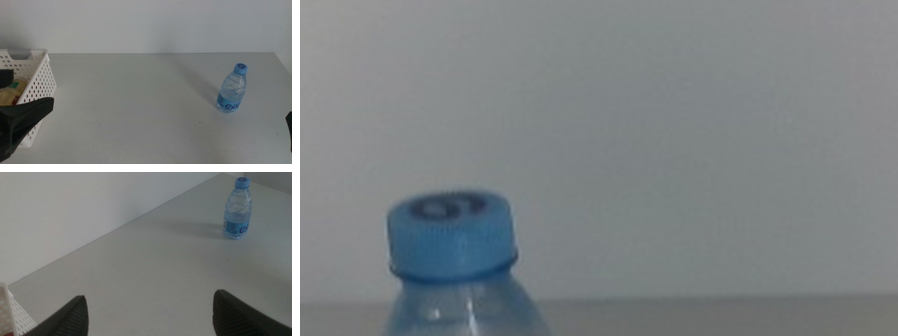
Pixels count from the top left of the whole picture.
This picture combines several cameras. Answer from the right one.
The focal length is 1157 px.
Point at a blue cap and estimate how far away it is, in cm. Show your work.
Location: (452, 229)
Edges: (388, 236), (514, 236)
Apparent size = 514 - 388 = 126 px
True size ≈ 3.3 cm
Distance from the camera = focal length * true size / apparent size = 1157 * 3.3 / 126 = 30.3 cm
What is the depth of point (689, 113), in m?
0.59
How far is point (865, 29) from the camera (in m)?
0.56
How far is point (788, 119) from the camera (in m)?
0.59
